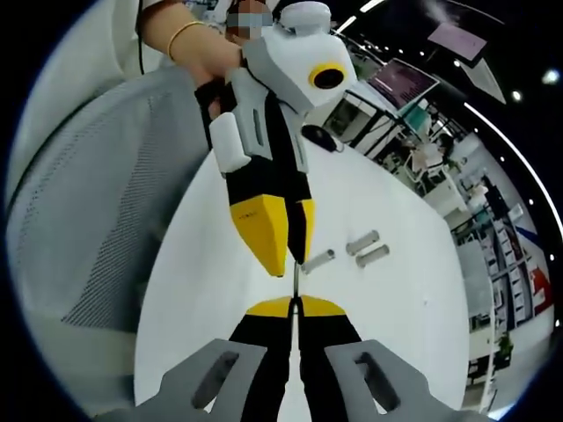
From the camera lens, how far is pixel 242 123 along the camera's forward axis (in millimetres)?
89

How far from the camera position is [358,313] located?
265 mm

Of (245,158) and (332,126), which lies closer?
(245,158)

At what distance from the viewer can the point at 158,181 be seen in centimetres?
20.6

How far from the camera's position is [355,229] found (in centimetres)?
36.8

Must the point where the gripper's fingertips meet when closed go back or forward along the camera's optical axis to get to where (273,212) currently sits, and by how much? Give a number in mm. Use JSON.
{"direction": "back", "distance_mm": 26}

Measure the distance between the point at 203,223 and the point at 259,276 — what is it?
0.102 m

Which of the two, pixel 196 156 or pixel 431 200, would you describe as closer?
pixel 196 156

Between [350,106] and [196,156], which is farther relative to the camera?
[350,106]

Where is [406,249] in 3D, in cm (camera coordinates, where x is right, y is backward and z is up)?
(31.7, -43.2, -9.4)

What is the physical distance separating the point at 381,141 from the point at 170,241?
7.504ft

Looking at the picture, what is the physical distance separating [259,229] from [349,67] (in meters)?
0.126

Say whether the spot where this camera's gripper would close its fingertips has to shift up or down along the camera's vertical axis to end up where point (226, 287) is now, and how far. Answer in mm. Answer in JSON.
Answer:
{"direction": "down", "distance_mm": 26}

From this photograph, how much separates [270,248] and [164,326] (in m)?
0.171

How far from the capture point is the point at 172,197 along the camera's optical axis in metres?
0.240

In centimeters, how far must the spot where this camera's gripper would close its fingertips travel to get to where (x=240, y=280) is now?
11.4

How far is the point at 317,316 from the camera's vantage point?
0.266 feet

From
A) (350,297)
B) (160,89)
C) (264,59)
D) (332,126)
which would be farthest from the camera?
(332,126)

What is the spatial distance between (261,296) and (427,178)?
153.10 inches

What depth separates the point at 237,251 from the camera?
23.5 centimetres

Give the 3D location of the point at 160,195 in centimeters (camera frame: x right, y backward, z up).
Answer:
(-18.2, -21.4, 2.7)

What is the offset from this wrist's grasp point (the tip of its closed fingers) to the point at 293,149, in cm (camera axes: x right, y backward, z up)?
(-0.2, -1.2, 11.2)

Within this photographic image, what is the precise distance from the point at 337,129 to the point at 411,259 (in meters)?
2.332

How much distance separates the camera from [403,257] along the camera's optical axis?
405 mm

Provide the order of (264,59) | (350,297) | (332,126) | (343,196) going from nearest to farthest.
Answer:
1. (264,59)
2. (350,297)
3. (343,196)
4. (332,126)

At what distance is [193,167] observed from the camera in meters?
0.276

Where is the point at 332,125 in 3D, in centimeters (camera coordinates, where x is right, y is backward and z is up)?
(57.3, -232.3, 123.4)
